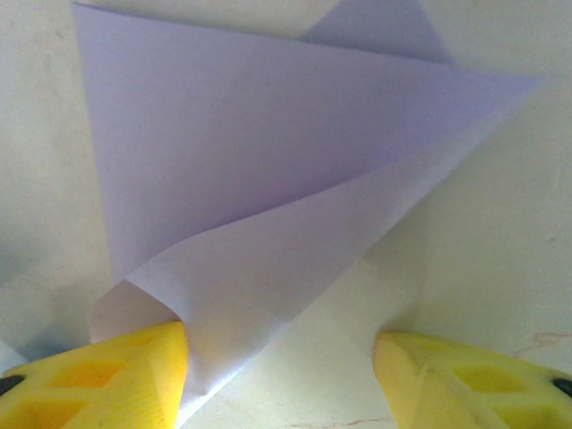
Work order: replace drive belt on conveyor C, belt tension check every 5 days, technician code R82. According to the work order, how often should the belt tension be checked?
Every 5 days

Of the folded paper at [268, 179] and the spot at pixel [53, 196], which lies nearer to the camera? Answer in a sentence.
Between the folded paper at [268, 179] and the spot at pixel [53, 196], the one closer to the camera is the folded paper at [268, 179].

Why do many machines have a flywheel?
A flywheel stores rotational energy, which helps keep the machine's speed steady.

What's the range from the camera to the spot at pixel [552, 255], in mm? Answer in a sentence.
In this image, the depth of the spot at pixel [552, 255] is roughly 65 mm.

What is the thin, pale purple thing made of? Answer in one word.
Paper

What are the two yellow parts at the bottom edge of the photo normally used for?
Gripping and picking up objects

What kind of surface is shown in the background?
A pale, marble-like surface with reddish veins

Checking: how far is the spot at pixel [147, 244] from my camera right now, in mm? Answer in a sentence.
The z-distance from the camera to the spot at pixel [147, 244] is 99 mm.

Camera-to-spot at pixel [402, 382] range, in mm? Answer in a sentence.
From where the picture was taken, the spot at pixel [402, 382] is about 81 mm away.

